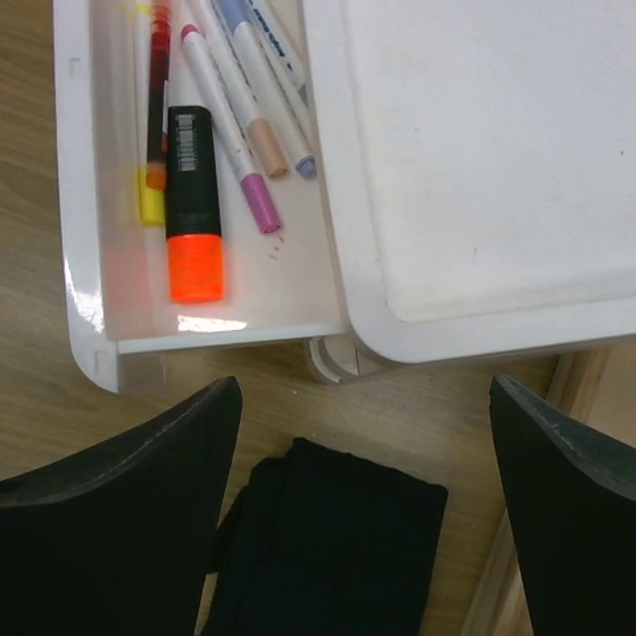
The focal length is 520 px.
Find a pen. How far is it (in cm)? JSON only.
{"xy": [196, 49], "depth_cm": 27.9}
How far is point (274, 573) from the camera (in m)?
0.366
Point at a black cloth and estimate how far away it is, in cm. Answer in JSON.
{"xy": [325, 549], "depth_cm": 36.5}
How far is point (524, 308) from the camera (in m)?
0.221
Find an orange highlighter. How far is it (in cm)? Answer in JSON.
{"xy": [192, 215], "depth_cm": 26.2}
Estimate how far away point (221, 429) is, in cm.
13.3
